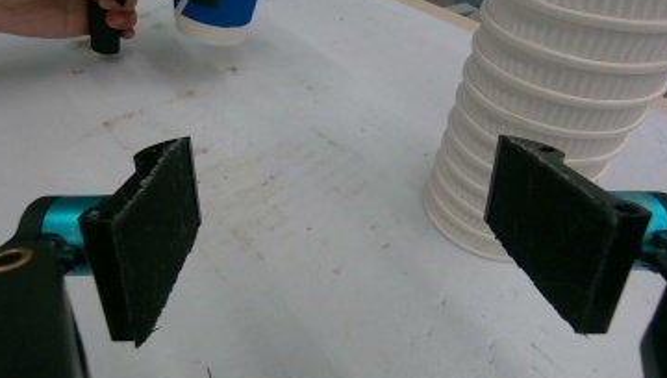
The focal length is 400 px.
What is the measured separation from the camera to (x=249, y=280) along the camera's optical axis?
0.206 m

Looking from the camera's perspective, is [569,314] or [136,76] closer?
[569,314]

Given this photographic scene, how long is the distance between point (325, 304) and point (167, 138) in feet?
0.556

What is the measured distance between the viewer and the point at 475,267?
8.78 inches

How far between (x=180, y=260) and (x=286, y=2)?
0.448 meters

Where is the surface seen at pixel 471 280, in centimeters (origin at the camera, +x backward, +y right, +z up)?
(-21.7, 7.2, -4.8)

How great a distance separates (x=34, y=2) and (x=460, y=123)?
31.4 centimetres

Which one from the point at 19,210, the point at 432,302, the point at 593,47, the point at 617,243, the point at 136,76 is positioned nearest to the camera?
the point at 617,243

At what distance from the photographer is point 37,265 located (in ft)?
0.206

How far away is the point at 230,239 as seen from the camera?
22.4 cm

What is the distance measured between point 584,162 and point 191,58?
0.324m

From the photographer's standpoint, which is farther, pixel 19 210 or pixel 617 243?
pixel 19 210

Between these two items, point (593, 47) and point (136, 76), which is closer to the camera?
point (593, 47)

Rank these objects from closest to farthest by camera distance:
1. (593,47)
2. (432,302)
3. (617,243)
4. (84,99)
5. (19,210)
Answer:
(617,243), (593,47), (432,302), (19,210), (84,99)

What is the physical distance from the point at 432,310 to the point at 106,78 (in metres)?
0.318

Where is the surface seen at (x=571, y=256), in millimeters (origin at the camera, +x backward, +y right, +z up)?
(-83, 48, -14)

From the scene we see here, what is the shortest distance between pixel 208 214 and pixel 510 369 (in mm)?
175

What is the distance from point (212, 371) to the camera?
0.568 feet

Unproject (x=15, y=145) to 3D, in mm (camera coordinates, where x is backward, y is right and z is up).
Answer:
(-267, -222, 30)

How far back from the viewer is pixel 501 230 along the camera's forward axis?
0.110 metres

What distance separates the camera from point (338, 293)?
0.205 meters

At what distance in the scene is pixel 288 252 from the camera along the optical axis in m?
0.221

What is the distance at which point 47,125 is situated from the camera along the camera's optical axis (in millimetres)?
285
